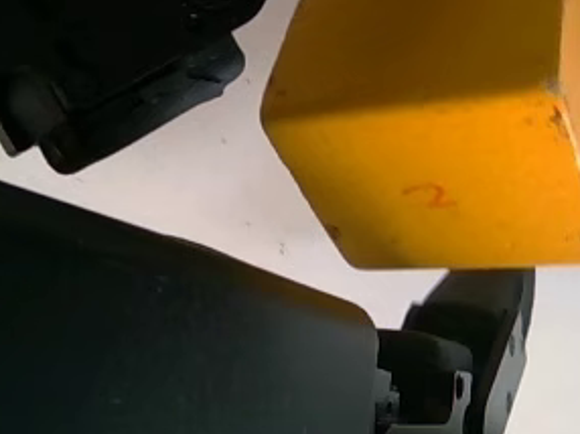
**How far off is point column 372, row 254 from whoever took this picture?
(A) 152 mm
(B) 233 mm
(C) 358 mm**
(A)

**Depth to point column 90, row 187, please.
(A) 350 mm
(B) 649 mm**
(A)

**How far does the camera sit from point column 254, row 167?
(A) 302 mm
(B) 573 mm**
(A)

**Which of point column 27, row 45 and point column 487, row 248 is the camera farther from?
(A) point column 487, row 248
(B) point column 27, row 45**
(A)

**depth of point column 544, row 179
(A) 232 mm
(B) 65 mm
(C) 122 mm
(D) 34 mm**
(C)

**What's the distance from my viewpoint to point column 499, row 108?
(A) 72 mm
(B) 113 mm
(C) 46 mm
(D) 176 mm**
(B)

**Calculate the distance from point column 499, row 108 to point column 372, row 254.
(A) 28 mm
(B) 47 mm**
(B)

